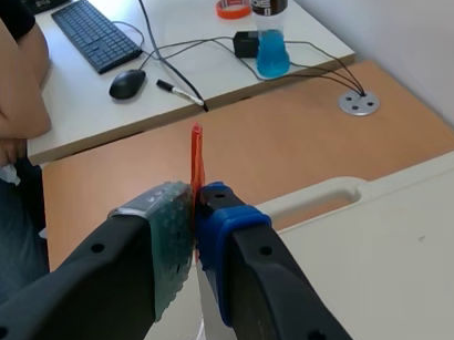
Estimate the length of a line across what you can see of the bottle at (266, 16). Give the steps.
Physical size ~ 5.7 cm
Endpoints: (253, 17), (283, 16)
Size in the image = sqrt((283 - 253)**2 + (17 - 16)**2) = 30 px
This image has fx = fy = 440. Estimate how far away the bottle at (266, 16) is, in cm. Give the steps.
Depth = focal length * physical size / size in the image = 440 * 5.7 / 30 = 83.6 cm
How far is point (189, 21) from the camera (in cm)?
111.5
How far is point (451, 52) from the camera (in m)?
0.703
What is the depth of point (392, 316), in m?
0.312
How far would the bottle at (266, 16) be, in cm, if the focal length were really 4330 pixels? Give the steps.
Depth = focal length * physical size / size in the image = 4330 * 5.7 / 30 = 822.7 cm
